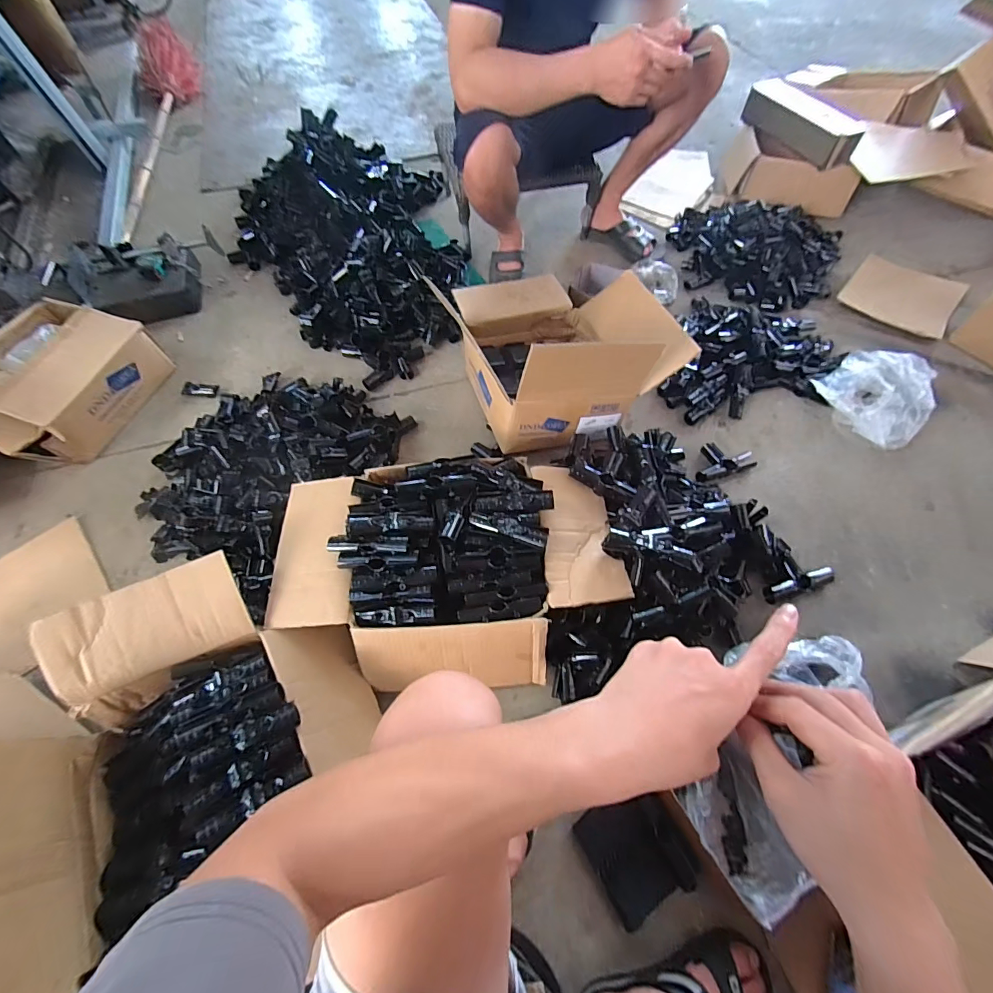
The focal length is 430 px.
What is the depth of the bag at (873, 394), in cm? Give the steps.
Edges: (810, 381), (934, 381)
Real size ≈ 28.2 cm
Size in the image = 934 - 810 = 124 px
Distance from the camera = focal length * real size / size in the image = 430 * 28.2 / 124 = 97.8 cm
